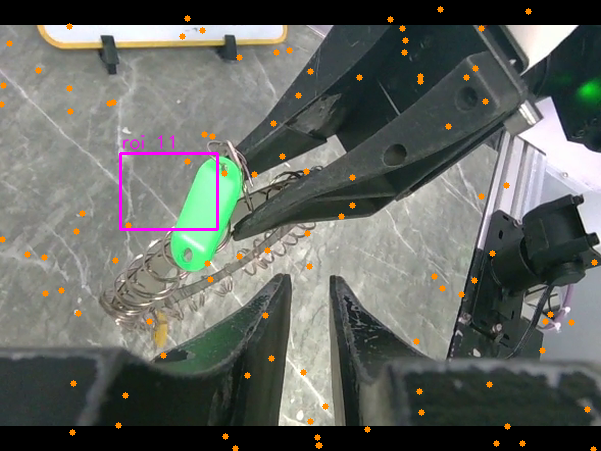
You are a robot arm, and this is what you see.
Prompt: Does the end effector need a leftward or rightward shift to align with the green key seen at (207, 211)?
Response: left

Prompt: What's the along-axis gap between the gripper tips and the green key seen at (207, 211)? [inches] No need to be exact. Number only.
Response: 1

